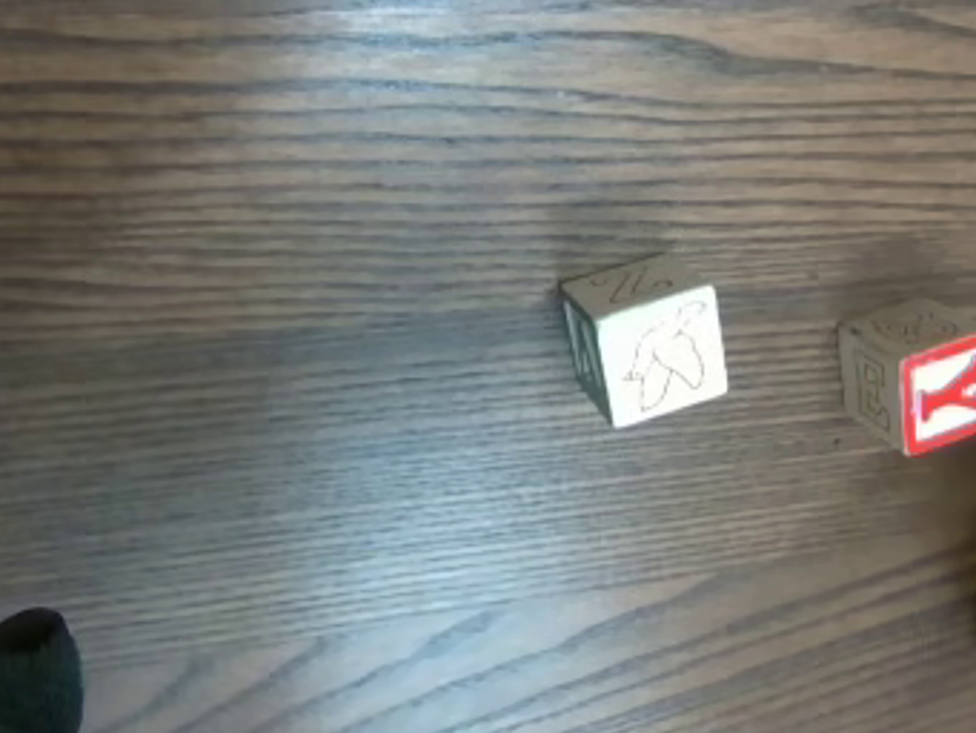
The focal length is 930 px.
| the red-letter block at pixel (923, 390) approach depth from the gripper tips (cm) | 14 |
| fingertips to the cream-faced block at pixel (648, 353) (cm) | 13 |
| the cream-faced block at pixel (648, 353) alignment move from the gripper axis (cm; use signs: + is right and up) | [+2, -3] |
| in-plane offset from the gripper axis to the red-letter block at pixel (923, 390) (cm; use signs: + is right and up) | [+10, -5] |
